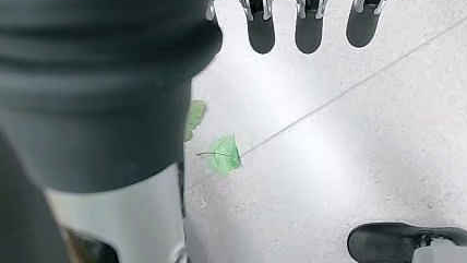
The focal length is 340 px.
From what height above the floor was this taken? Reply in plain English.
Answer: It's 623 mm up.
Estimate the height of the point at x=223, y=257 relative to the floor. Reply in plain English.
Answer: It's 0 mm up.
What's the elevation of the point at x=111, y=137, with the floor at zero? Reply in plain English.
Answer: Its height is 573 mm.
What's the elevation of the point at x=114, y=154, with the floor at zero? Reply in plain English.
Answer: It's 570 mm up.
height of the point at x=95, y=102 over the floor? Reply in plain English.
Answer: It's 578 mm up.
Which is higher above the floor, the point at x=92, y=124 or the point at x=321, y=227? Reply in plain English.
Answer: It's the point at x=92, y=124.
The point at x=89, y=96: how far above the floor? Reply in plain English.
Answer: Its height is 579 mm.
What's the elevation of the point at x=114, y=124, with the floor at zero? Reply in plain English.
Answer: Its height is 574 mm.
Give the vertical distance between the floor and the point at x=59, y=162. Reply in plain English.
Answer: It's 573 mm up.
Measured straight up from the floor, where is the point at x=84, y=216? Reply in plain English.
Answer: Its height is 565 mm.
